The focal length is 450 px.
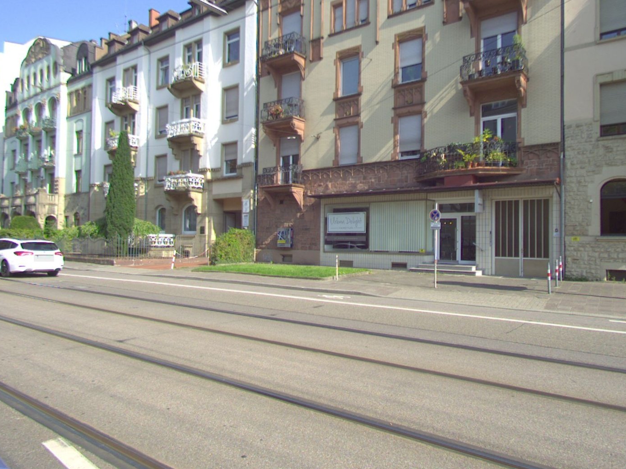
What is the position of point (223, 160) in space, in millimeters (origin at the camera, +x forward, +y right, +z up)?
(28986, -5657, 4590)

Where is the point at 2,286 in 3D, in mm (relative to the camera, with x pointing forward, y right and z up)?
(14482, -9572, -1541)

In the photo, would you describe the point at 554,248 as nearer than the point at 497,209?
Yes

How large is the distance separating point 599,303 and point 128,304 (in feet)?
38.3

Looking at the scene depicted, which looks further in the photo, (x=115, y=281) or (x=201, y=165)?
(x=201, y=165)

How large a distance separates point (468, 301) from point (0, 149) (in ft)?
205

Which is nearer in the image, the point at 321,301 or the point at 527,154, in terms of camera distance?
the point at 321,301

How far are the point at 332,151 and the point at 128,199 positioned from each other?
12.1 metres

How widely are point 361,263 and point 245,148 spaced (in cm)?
1036

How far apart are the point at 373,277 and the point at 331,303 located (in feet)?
22.4

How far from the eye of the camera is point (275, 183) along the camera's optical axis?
84.4ft

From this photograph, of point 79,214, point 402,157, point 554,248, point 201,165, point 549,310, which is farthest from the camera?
point 79,214

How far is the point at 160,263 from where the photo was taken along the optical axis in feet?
85.6

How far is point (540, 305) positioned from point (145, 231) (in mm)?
23091

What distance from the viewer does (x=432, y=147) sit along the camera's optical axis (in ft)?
64.8

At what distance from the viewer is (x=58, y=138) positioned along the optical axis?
1654 inches

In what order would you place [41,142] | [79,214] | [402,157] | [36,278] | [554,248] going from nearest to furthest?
[554,248]
[36,278]
[402,157]
[79,214]
[41,142]

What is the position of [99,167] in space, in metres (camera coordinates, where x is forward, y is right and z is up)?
(38.50, -17.74, 5.45)

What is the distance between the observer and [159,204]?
32887mm

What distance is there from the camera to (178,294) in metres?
12.7

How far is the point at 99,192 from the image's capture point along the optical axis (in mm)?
38404

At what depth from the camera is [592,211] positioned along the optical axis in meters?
15.8

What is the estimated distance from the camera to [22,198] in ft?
141
